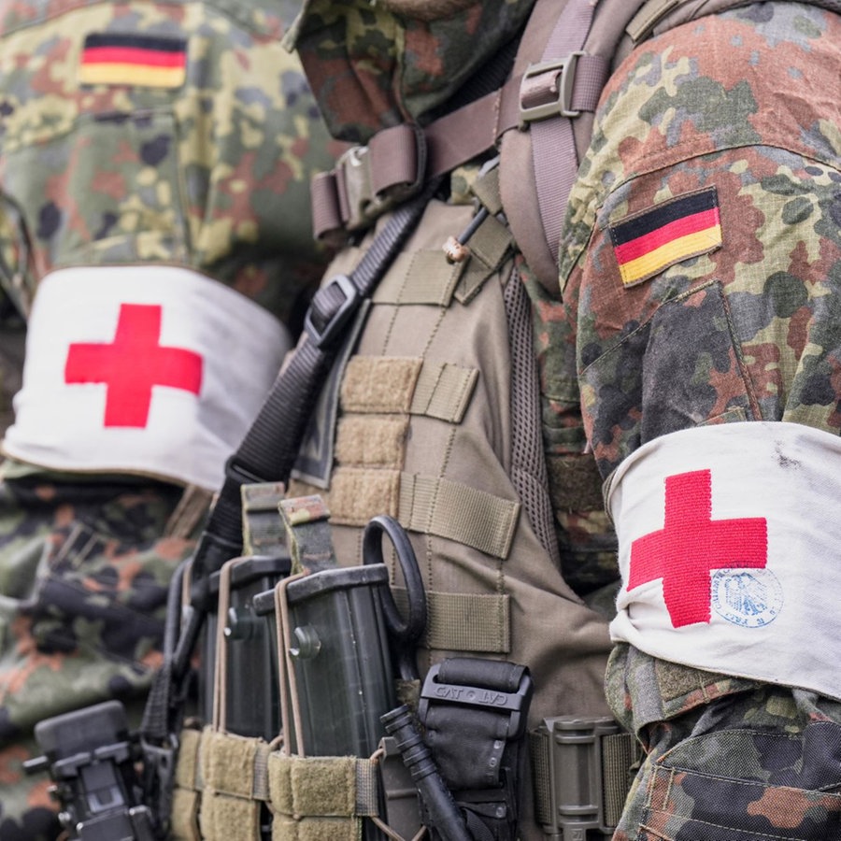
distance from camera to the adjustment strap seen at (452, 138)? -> Approximately 110.2 centimetres
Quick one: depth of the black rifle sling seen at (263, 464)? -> Approximately 116.2 centimetres
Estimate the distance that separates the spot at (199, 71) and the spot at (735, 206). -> Approximately 60.4 centimetres
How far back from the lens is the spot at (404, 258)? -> Approximately 112.3 centimetres
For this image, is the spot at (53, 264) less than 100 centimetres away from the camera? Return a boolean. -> False
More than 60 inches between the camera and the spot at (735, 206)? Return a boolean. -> False
